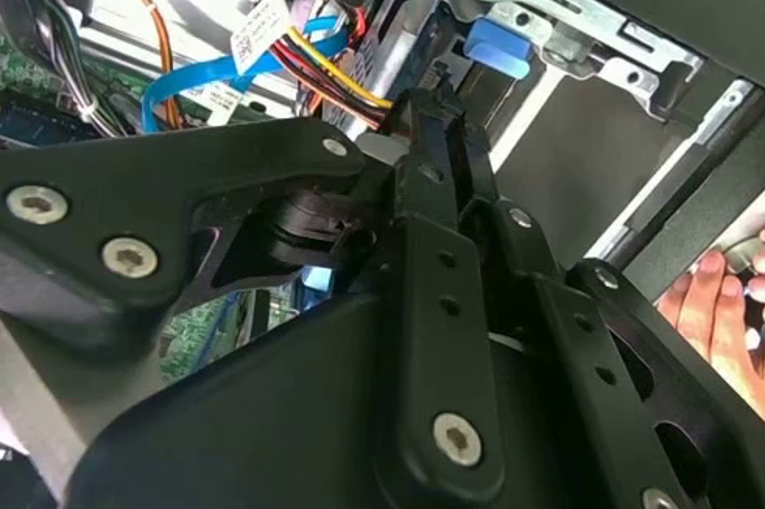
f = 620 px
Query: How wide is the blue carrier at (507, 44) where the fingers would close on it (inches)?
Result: 0.4 inches
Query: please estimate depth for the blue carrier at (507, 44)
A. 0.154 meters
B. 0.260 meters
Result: A
